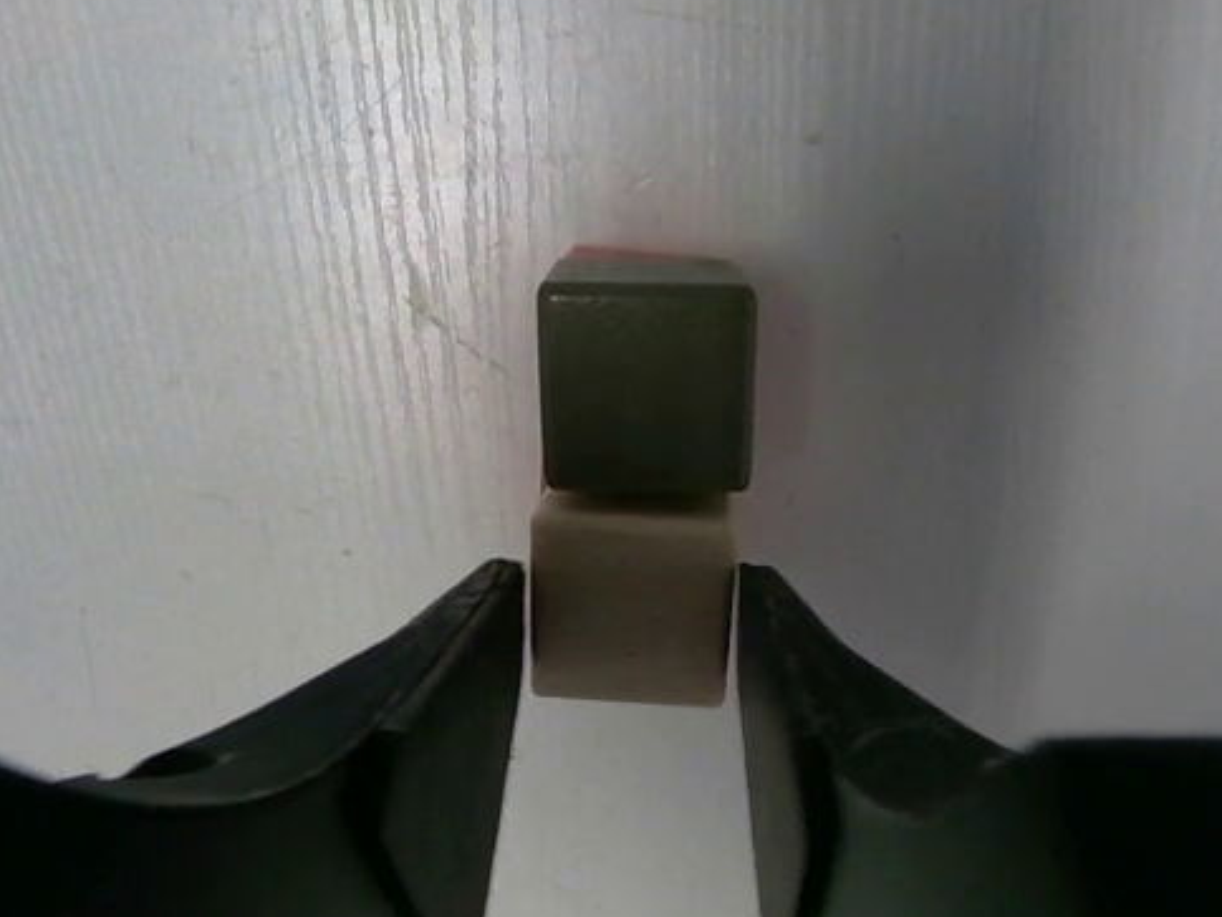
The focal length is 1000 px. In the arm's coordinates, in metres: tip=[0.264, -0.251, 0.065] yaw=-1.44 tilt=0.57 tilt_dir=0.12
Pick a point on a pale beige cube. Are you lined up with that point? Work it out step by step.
Pale beige cube: pixel (627, 577)
Spot straight below the gripper: (627, 585)
Offset right in the picture ≈ 0.000 m
Offset up in the picture ≈ 0.004 m
Picture right, in the arm's axes = (cos(yaw), sin(yaw)) = (cos(-1.44), sin(-1.44)) = (0.130, -0.991)
Picture up, in the arm's axes = (-sin(yaw), cos(yaw)) = (0.991, 0.130)
Move = offset right × picture right + offset up × picture up = 0.000 × (0.130, -0.991) + 0.004 × (0.991, 0.130) = (0.004, 0.001) m
Goal = tip + move = (0.264, -0.251) + (0.004, 0.001) = (0.268, -0.250) m
Distance to move = √(0.004² + 0.001²) = 0.004 m
Lined up (within 0.02 m)? 0.004 < 0.02, so yes
